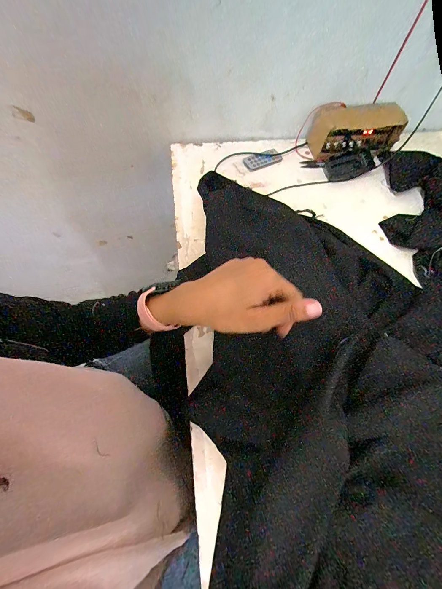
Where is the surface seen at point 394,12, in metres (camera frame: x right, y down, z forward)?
(0.288, -0.469, 0.425)

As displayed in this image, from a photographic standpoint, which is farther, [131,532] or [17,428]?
[131,532]

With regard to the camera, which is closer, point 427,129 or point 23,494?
point 23,494

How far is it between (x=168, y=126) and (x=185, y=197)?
132 millimetres

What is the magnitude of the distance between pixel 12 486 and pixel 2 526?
0.016m

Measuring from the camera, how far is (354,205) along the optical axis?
0.513m

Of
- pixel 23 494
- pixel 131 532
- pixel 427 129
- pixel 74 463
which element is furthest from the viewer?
pixel 427 129

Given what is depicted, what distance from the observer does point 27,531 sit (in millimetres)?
134

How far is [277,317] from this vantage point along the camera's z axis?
0.782 ft

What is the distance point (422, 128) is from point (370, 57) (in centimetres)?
23.1

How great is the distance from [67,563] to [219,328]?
0.590ft

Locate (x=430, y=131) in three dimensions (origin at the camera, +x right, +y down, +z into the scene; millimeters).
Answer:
(482, -376, 589)

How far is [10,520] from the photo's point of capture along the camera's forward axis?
13.1 centimetres

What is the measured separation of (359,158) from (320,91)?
15.9cm

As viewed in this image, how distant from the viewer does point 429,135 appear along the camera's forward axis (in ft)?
1.911

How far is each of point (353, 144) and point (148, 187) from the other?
0.444 m

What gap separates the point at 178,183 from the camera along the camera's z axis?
528 millimetres

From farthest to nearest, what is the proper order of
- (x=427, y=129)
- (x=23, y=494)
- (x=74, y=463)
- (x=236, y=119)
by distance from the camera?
(x=427, y=129) → (x=236, y=119) → (x=74, y=463) → (x=23, y=494)

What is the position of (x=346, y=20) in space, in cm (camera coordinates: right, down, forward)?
(21.0, -46.1, 43.0)

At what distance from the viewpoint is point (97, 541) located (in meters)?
0.159

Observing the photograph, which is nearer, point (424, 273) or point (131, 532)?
point (131, 532)

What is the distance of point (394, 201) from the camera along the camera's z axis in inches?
20.67

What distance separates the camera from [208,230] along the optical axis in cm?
44.6
